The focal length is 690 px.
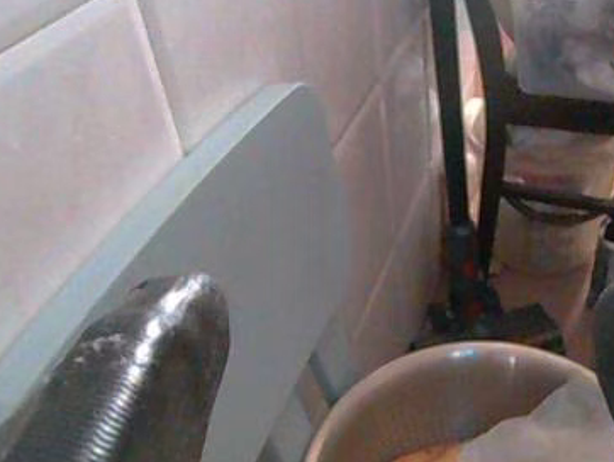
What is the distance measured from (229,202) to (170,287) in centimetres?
33.6

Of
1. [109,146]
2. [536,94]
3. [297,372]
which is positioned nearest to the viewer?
[109,146]

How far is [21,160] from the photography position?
31.9 cm

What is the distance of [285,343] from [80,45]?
270 mm

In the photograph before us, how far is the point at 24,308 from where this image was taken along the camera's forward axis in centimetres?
32.7

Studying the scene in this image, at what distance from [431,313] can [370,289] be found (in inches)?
10.59

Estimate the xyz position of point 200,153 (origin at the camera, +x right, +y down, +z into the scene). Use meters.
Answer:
(-0.062, -0.046, 0.426)

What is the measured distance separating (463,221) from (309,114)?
0.496 metres

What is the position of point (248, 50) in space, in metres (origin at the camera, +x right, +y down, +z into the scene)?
(-0.039, -0.123, 0.487)

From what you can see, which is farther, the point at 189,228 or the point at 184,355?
the point at 189,228

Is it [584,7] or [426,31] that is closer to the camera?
[584,7]

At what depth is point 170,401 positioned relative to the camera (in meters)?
0.077

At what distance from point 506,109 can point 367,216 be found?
0.282 meters

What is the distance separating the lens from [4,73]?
30.8cm

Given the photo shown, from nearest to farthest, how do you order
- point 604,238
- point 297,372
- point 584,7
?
point 297,372 < point 584,7 < point 604,238

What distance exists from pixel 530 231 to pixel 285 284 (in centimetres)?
63.3

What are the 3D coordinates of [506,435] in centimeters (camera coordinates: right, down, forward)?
(16.7, 17.1, 55.7)

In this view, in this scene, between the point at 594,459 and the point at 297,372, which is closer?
the point at 594,459

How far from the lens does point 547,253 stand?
1051mm

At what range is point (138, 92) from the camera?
386mm

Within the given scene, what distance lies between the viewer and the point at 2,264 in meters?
0.315

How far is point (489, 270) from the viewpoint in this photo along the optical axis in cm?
105.1

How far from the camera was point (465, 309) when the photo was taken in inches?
39.61
